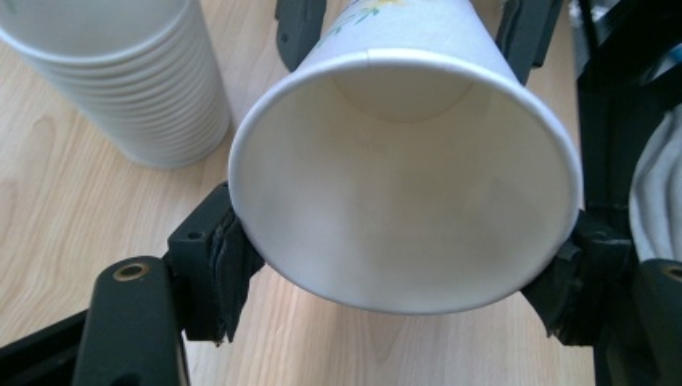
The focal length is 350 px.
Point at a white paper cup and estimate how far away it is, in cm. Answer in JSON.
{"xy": [404, 164], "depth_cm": 11.1}
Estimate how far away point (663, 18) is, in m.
0.326
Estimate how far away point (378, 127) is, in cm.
11.6
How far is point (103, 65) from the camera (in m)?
0.123
